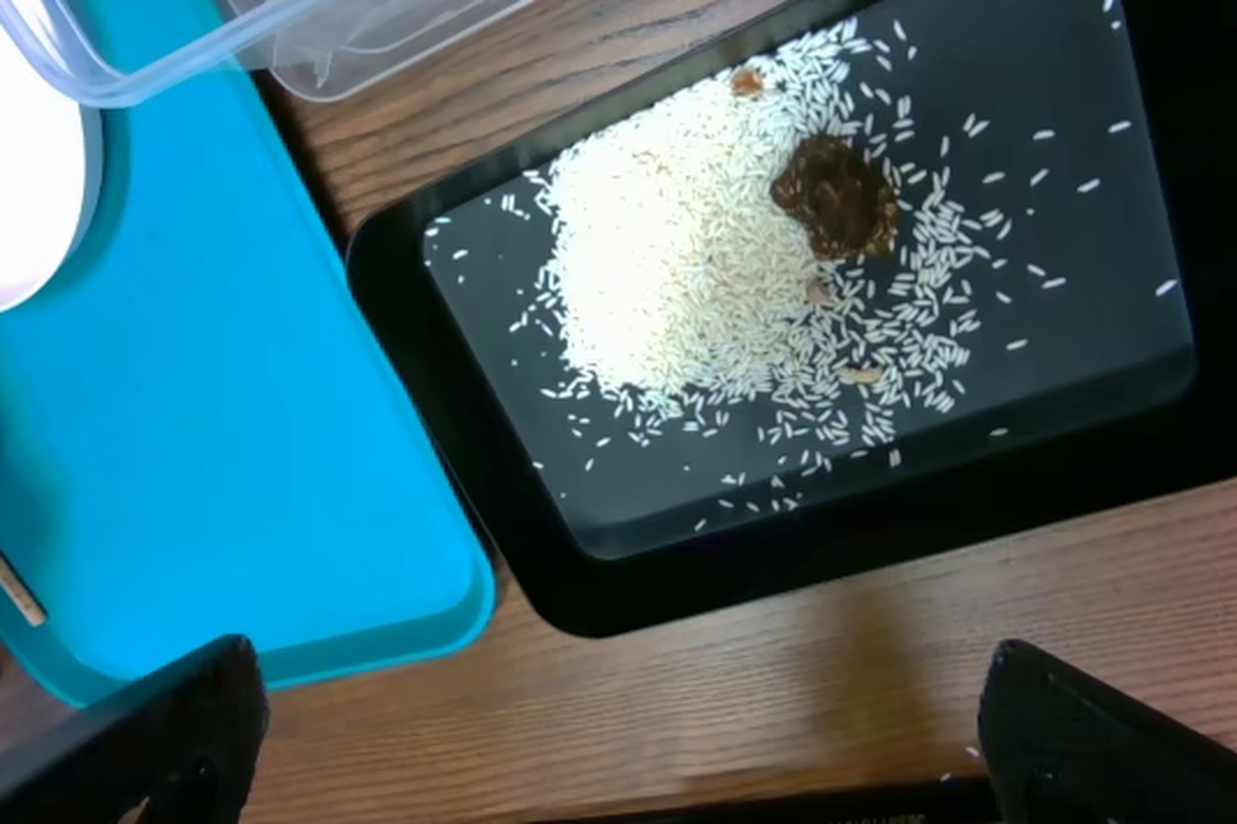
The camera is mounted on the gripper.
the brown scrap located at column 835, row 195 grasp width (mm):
29
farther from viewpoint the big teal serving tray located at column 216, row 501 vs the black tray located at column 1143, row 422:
big teal serving tray
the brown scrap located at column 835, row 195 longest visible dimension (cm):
4.6
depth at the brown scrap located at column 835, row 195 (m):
0.239
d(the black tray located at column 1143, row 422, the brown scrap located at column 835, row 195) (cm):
14.5
